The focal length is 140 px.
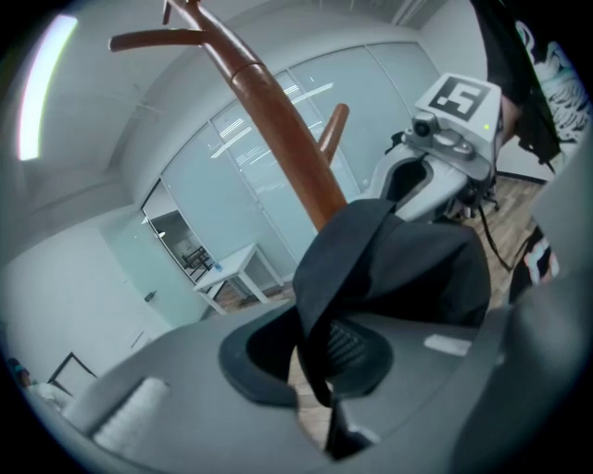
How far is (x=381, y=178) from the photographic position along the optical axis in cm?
14.7

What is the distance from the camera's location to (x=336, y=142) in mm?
116

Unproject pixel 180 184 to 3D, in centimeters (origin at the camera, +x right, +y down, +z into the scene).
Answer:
(-165.5, -68.9, 156.5)

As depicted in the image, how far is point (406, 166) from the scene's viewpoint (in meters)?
0.126

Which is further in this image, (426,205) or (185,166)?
(185,166)

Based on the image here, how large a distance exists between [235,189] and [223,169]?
28.8cm

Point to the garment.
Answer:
[398,268]

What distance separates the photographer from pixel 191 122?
4.100ft

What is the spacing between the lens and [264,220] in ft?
5.636

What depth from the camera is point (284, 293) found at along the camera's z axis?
1829 mm

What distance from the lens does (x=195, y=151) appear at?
1408 millimetres

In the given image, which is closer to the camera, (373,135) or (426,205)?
(426,205)

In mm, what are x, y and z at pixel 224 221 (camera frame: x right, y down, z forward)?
(-980, -160, 1740)

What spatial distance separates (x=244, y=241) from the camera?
182.9cm

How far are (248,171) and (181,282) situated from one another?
2325 mm

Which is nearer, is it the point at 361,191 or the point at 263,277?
the point at 361,191

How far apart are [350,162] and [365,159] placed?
7.39 inches

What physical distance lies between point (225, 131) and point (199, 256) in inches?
101.96
